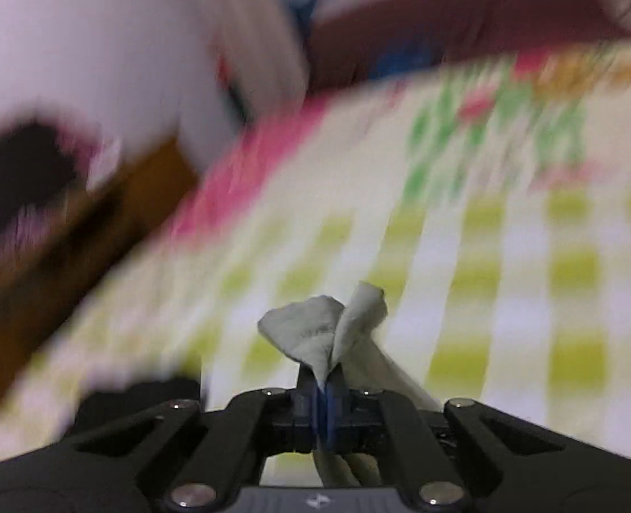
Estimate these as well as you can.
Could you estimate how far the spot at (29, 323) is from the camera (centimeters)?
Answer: about 105.3 centimeters
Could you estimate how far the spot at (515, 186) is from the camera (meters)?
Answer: about 0.508 meters
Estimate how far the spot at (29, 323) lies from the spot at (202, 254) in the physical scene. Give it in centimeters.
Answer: about 73.8 centimeters
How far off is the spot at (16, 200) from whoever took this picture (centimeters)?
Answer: about 128.1 centimeters
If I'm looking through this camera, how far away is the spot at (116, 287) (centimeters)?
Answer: about 86.5 centimeters
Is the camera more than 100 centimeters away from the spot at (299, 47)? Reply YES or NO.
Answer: YES
